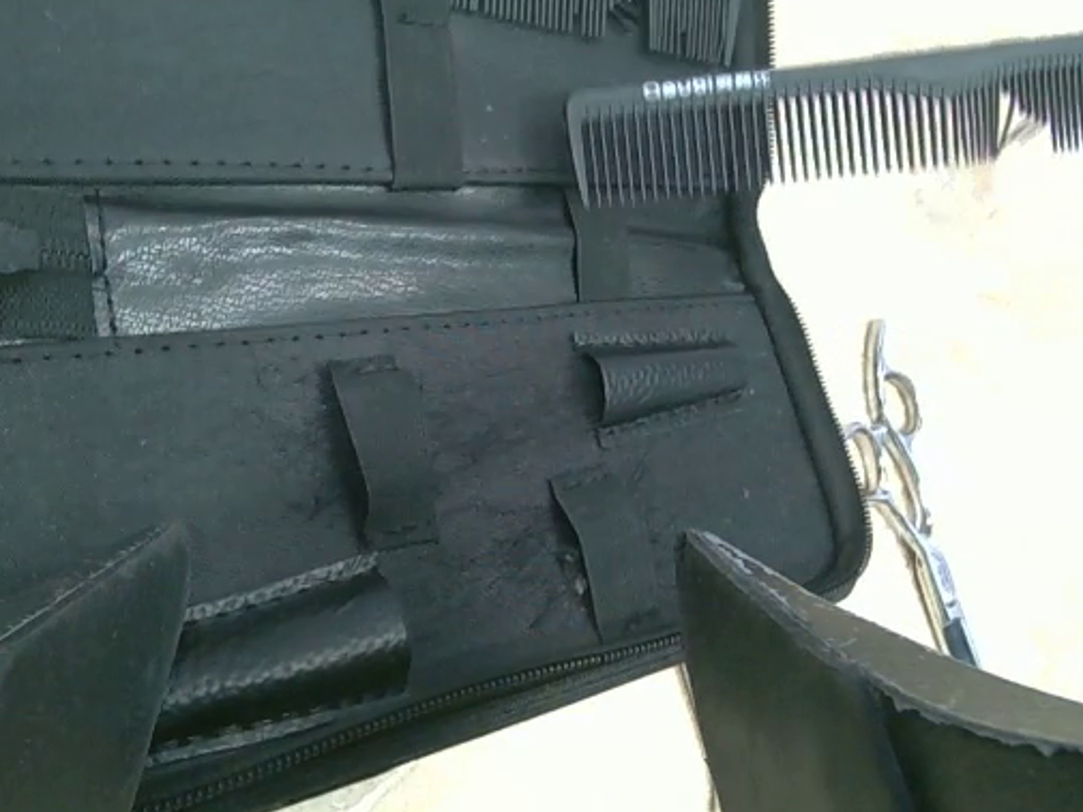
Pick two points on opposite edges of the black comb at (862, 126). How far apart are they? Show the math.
Real size ~ 2.8 cm
Edge pixels: (855, 60), (868, 175)
Apparent size = sqrt((868 - 855)**2 + (175 - 60)**2) = 116 px
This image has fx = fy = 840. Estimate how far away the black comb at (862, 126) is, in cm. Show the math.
Depth = focal length * real size / apparent size = 840 * 2.8 / 116 = 20.3 cm
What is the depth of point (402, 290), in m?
0.189
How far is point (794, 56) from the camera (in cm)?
28.2
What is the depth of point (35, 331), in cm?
15.1
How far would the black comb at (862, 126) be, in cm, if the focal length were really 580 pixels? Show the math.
Depth = focal length * real size / apparent size = 580 * 2.8 / 116 = 14.0 cm
